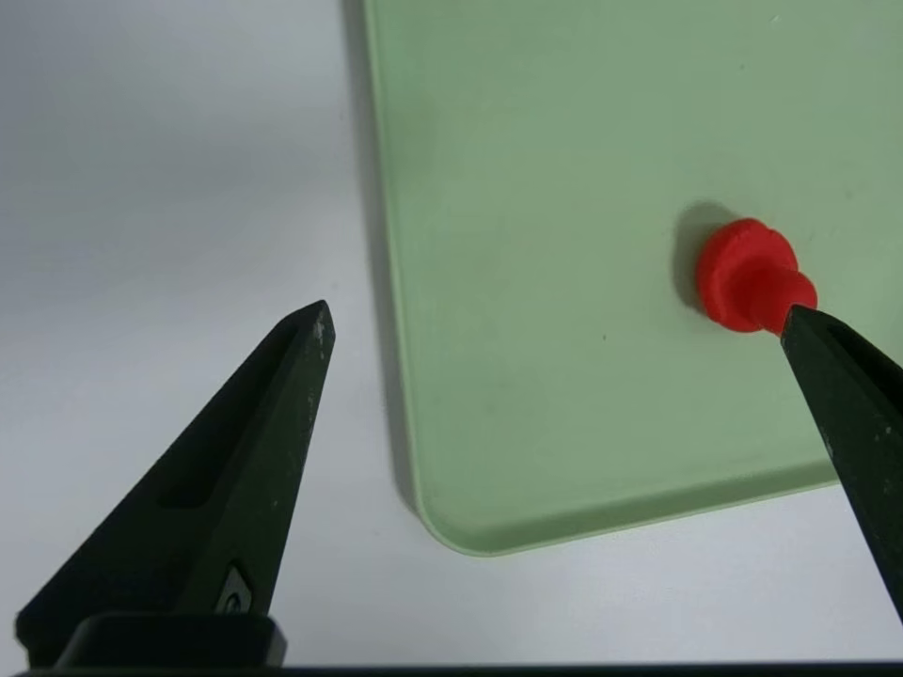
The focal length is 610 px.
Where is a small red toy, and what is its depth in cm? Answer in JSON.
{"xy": [751, 283], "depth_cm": 24.3}
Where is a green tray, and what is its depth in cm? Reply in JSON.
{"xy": [889, 125], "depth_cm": 27.9}
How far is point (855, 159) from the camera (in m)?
0.28
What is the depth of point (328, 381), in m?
0.24
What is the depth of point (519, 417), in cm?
25.8
